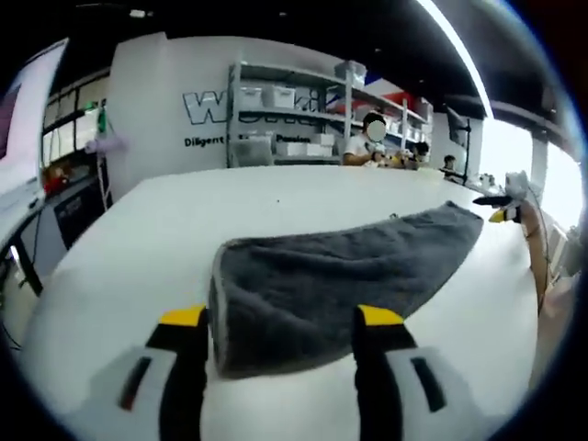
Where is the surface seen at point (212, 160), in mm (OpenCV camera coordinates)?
(-996, -785, 2298)

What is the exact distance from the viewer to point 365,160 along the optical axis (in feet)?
4.72

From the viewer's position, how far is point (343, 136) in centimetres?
296.5

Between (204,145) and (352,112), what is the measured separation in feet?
7.83

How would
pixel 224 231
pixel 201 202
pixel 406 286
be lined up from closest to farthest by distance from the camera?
pixel 406 286, pixel 224 231, pixel 201 202

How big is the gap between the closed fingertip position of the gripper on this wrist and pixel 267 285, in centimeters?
5.3

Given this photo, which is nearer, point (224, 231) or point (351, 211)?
point (224, 231)

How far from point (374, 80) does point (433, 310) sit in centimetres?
458.9

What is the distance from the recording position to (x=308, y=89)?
248.6cm

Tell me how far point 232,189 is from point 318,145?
6.743 feet

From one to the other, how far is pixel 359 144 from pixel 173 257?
170.5 cm

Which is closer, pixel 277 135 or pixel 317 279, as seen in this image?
pixel 317 279

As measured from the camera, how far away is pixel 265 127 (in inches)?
96.45

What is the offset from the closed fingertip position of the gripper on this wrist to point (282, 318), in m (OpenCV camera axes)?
(-0.002, 0.026, 0.011)

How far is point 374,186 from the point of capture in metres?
0.65

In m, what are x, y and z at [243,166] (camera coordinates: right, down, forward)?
(-0.397, -0.464, 1.592)

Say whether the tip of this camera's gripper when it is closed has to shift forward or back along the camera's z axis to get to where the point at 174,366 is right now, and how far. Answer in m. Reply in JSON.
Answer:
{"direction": "back", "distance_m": 0.075}

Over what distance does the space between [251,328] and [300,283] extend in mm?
71

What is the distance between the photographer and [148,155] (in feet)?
5.92

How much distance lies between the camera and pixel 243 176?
729 mm

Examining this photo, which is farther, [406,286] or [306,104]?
[306,104]

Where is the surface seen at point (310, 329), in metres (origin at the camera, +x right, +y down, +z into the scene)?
(0.016, 0.083, 0.130)

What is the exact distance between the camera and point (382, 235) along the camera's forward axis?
0.903 ft

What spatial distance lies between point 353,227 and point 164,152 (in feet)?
8.06

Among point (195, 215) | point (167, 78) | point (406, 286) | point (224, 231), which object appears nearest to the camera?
point (406, 286)

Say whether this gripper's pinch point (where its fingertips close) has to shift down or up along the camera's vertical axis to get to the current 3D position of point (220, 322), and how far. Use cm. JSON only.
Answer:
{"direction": "down", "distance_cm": 2.3}

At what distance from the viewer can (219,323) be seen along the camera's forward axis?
119 mm
